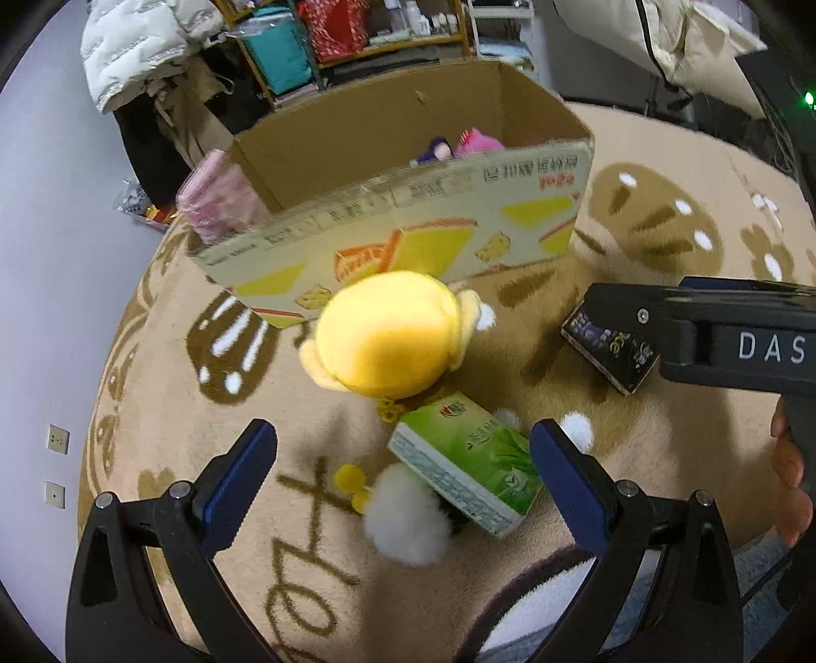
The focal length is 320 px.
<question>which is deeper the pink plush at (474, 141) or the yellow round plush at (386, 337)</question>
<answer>pink plush</answer>
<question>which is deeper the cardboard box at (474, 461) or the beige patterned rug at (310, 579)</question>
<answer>beige patterned rug</answer>
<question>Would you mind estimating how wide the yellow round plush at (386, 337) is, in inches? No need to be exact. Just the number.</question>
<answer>3</answer>
